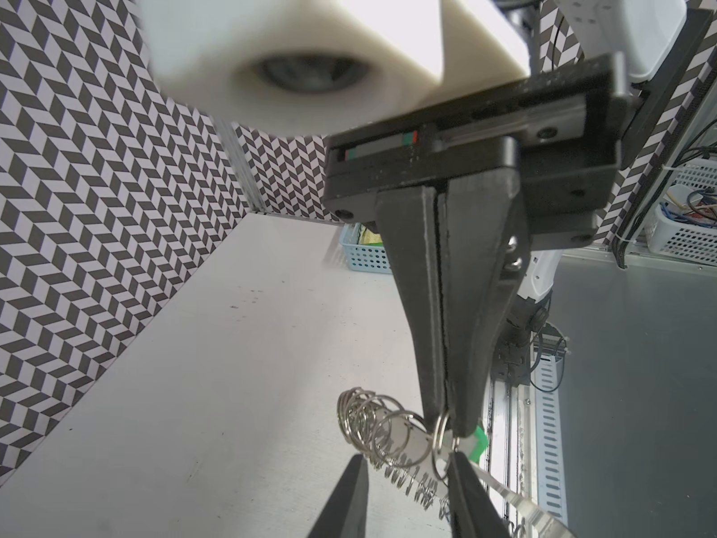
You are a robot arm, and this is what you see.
So is the surface at (233,323) further from the camera than 0.86 metres, would you say? True or false?
Answer: false
So how far is the surface at (233,323) from the surface at (274,288)?
Answer: about 0.112 metres
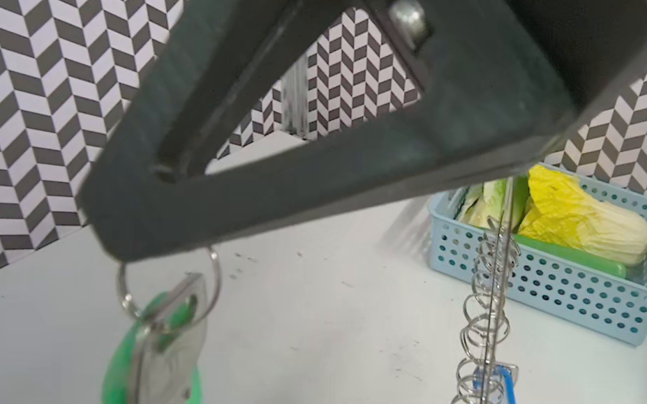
So is the surface at (329,185) further from the camera than 0.06 metres, would you say? True or false?
Answer: true
So how far is the surface at (500,132) from the surface at (31,289)?
Answer: about 0.602 metres
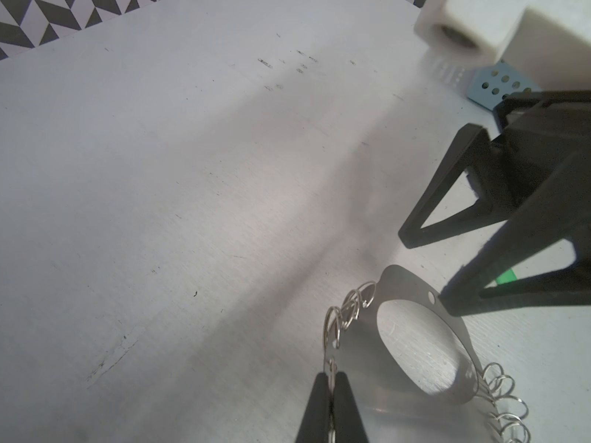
So is the tabletop at (135,192) further from the camera than 0.1 metres, would you say? True or false?
Answer: true
So how far is the tabletop at (135,192) from the surface at (239,288)?
Answer: about 0.120 metres
